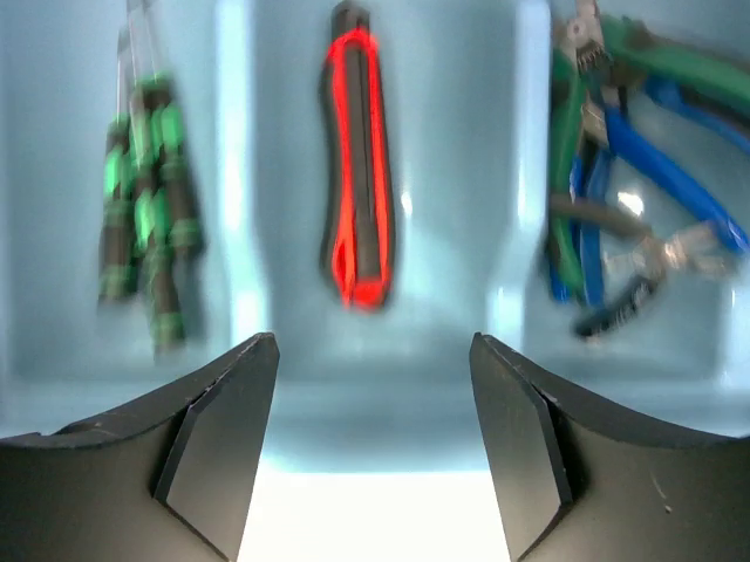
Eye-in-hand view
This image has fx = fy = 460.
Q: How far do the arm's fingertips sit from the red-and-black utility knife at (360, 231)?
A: 10.5 cm
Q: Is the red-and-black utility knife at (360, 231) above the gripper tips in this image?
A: yes
